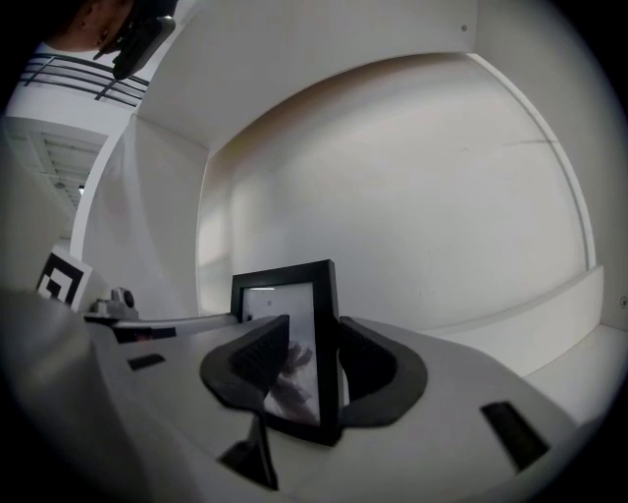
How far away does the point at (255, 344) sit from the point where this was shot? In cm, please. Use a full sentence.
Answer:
Looking through the camera, the point at (255, 344) is about 6.2 centimeters away.
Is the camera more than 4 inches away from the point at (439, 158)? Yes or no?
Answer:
Yes.
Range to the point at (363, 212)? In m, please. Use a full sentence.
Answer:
From where the picture was taken, the point at (363, 212) is about 0.192 meters away.
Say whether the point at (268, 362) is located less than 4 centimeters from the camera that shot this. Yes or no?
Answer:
No.
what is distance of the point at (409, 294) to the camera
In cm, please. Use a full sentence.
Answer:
The distance from the camera to the point at (409, 294) is 15.0 centimeters.
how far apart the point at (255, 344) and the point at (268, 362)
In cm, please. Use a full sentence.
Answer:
The direct distance between the point at (255, 344) and the point at (268, 362) works out to 2.0 centimeters.
